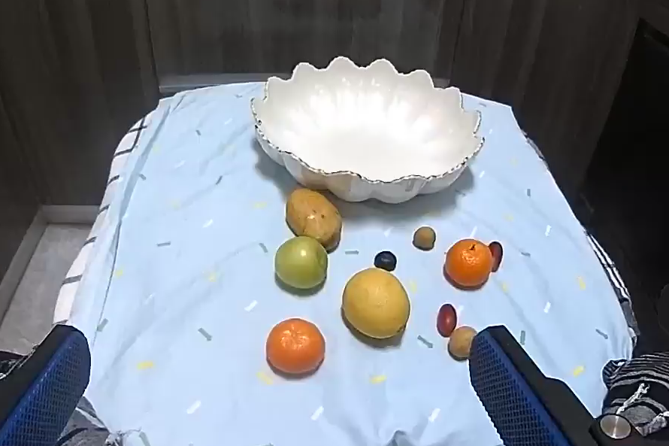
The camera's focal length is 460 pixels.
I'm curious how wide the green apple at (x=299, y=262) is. 4.6 cm
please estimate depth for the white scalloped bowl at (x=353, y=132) 61.2 cm
